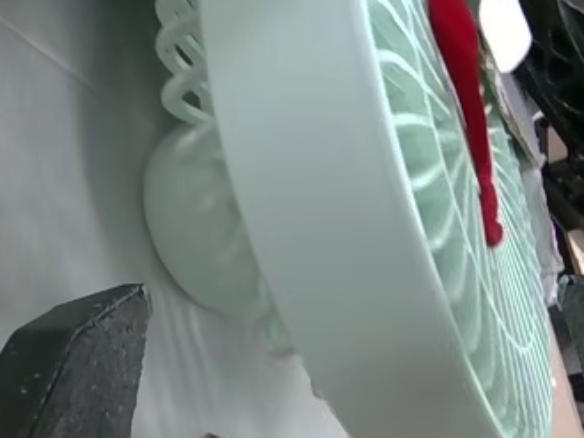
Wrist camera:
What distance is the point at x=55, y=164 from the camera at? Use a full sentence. The point at x=55, y=164 is at a depth of 5.8 in.
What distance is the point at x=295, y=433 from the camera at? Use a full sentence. The point at x=295, y=433 is at a depth of 7.8 in.
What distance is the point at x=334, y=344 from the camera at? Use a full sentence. The point at x=334, y=344 is at a depth of 3.8 in.
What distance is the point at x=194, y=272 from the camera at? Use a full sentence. The point at x=194, y=272 is at a depth of 6.6 in.
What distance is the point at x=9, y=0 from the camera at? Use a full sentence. The point at x=9, y=0 is at a depth of 5.9 in.
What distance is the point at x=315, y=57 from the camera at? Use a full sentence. The point at x=315, y=57 is at a depth of 3.4 in.
